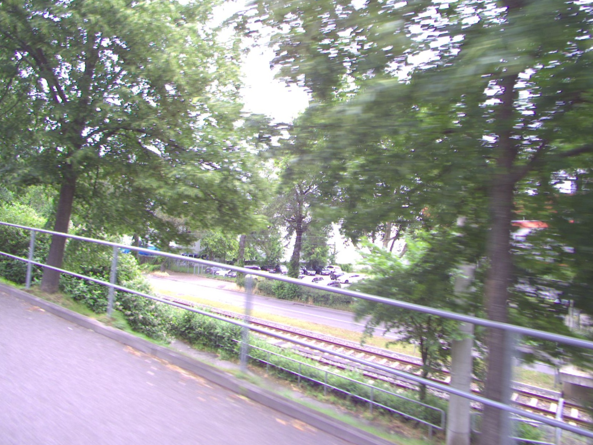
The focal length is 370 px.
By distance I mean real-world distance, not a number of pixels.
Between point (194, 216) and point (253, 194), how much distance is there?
1889mm

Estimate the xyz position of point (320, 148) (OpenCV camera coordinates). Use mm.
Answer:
(251, -759, 3977)

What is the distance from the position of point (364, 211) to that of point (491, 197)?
1.56 metres

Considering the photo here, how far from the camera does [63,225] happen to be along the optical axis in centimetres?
714

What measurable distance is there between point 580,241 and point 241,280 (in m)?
39.0

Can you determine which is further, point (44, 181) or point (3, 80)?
point (3, 80)

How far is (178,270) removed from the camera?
2226 inches

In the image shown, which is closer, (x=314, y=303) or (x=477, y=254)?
(x=477, y=254)

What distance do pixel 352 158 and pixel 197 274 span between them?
52.7 metres

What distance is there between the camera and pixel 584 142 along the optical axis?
2694mm

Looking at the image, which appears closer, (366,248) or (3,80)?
(3,80)

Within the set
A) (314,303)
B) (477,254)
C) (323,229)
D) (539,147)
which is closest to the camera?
(539,147)

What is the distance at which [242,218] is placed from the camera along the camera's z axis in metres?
6.98

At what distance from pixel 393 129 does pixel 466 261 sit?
2377mm

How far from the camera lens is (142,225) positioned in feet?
25.3

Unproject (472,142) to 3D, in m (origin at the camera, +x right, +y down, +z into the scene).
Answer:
(1.41, -0.62, 2.97)

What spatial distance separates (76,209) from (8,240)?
24.5ft

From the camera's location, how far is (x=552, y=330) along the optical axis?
4.22m

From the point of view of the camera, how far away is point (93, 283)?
1355 centimetres

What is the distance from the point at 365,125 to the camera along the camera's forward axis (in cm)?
227

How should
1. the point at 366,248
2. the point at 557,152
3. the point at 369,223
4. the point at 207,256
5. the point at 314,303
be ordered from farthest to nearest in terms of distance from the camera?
the point at 207,256 > the point at 314,303 > the point at 366,248 > the point at 369,223 > the point at 557,152

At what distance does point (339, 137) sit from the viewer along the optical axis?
2767 mm

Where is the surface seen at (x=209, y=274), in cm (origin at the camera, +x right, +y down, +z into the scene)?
(-1210, 697, 5160)
